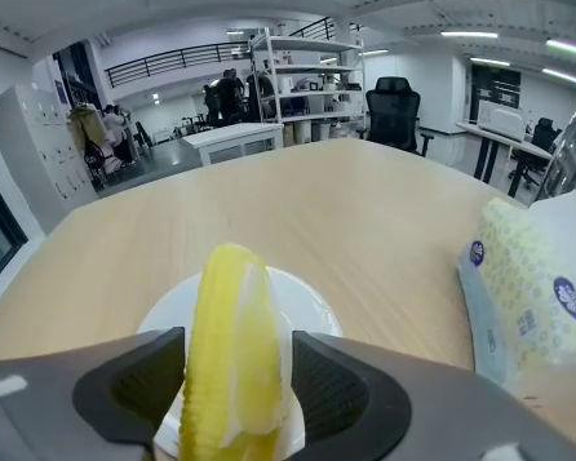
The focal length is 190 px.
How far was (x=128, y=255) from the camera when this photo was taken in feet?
0.695

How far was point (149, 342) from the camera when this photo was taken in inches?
2.40

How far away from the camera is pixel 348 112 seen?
325.1 cm

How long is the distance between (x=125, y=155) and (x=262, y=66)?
3.373 meters

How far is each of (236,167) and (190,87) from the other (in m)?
6.624

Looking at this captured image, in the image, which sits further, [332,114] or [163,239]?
[332,114]

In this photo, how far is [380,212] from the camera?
0.898ft

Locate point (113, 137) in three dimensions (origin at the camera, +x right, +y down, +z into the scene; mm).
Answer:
(-3184, -1837, 2514)

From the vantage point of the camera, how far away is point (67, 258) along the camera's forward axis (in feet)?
0.654

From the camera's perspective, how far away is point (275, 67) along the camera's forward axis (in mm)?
2286

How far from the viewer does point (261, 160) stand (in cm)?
51.5

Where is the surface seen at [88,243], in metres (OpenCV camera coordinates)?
(-0.356, 0.023, 0.236)

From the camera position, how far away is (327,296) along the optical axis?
16.6cm

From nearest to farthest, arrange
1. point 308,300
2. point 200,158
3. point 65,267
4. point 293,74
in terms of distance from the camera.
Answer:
1. point 308,300
2. point 65,267
3. point 200,158
4. point 293,74

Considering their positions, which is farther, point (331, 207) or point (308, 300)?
point (331, 207)

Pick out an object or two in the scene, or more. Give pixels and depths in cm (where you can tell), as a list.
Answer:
- corn cob [230,338]
- plate [309,300]: 14.8 cm

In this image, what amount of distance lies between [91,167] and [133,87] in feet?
13.943

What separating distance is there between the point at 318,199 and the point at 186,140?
136.2 cm
